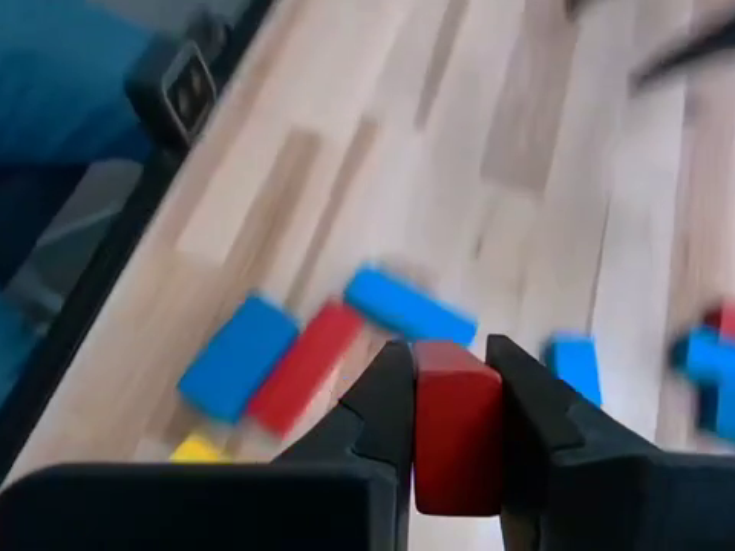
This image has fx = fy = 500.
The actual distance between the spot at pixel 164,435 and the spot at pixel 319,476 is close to 256 millimetres.
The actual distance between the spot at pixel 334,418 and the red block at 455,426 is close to 21 millimetres.
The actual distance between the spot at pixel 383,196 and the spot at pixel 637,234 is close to 166 millimetres.
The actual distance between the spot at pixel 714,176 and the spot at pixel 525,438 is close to 353 millimetres.
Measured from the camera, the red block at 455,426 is 79 millimetres away.
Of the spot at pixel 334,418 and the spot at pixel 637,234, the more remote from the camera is the spot at pixel 637,234.
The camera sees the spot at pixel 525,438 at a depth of 70 millimetres.
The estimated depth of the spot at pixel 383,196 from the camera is 321 millimetres.
